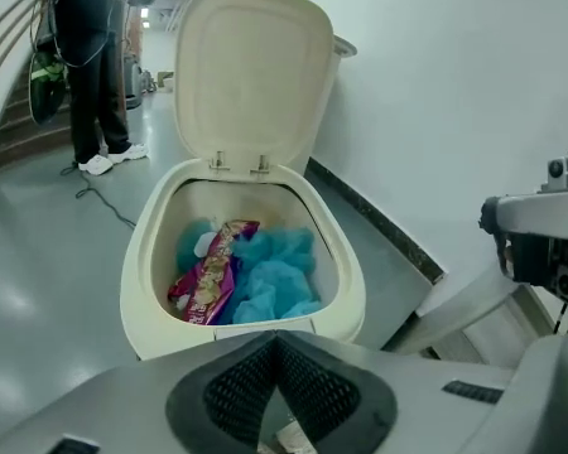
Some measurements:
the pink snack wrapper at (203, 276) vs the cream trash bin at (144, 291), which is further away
The pink snack wrapper.
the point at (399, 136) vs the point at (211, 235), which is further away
The point at (399, 136).
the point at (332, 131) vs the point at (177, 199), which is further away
The point at (332, 131).
